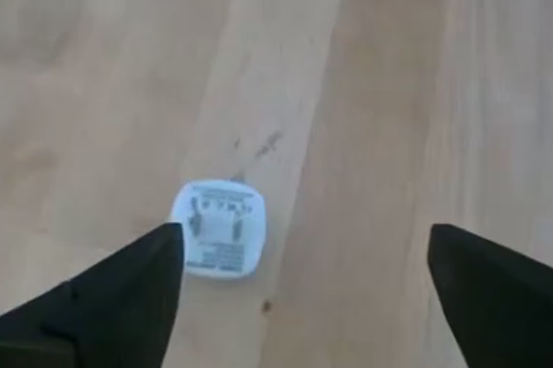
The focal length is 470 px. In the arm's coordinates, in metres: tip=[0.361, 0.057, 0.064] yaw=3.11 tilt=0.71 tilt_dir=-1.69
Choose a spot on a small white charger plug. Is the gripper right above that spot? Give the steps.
Small white charger plug: at (218, 228)
Going straight down, the gripper lands at: (280, 271)
Offset right in the image: about -0.021 m
Offset up in the image: about 0.009 m
Image right, in the arm's axes = (cos(yaw), sin(yaw)) = (cos(3.11), sin(3.11)) = (-1.000, 0.032)
Image up, in the arm's axes = (-sin(yaw), cos(yaw)) = (-0.032, -1.000)
Move = offset right * image right + offset up * image up = -0.021 * (-1.000, 0.032) + 0.009 * (-0.032, -1.000) = (0.021, -0.010) m
Goal = tip + move = (0.361, 0.057) + (0.021, -0.010) = (0.382, 0.047) m
Distance to move = sqrt(0.021^2 + (-0.010)^2) = 0.023 m
Lined up (within 0.02 m)? 0.023 >= 0.02, so no
